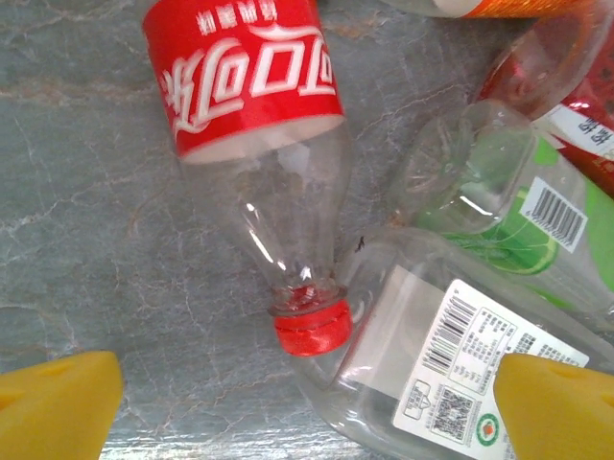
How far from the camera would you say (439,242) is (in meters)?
0.14

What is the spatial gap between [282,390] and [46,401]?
0.12 m

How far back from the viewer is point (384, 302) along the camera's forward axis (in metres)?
0.14

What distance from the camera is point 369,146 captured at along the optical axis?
18.9 centimetres

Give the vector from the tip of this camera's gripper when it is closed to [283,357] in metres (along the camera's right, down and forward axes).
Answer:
(-0.010, 0.026, 0.086)

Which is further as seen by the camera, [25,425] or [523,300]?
[523,300]

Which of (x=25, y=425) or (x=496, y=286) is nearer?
(x=25, y=425)

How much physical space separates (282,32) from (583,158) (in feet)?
0.47

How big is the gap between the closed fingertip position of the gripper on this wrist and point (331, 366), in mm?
51

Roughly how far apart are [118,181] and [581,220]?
19.4 cm

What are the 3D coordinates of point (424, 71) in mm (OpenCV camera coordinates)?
(64, -84, 197)

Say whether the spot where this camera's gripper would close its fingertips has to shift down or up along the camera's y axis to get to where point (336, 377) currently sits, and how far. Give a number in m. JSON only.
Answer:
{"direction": "down", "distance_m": 0.020}

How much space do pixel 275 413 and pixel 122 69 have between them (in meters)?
0.17

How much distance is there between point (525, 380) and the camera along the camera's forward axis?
8.2cm

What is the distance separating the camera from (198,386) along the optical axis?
0.550 ft

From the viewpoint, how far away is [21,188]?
145 millimetres

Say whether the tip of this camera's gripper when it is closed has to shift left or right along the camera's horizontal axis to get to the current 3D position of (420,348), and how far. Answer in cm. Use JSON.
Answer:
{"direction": "right", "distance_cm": 4.4}

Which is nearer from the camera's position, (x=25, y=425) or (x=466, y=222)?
(x=25, y=425)

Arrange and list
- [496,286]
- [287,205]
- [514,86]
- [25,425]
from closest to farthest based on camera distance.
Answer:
[25,425] < [287,205] < [496,286] < [514,86]

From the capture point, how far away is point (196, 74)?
0.11m

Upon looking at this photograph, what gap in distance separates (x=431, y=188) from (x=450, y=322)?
55 millimetres

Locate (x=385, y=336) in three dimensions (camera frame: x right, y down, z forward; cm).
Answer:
(3.1, 4.0, 14.0)

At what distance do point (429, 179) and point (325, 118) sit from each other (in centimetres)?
6.5

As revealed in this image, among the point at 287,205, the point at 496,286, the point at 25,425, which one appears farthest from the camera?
the point at 496,286

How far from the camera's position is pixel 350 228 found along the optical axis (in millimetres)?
187

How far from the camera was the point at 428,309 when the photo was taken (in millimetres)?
143

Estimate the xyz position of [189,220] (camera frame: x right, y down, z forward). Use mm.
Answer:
(-49, -4, 164)
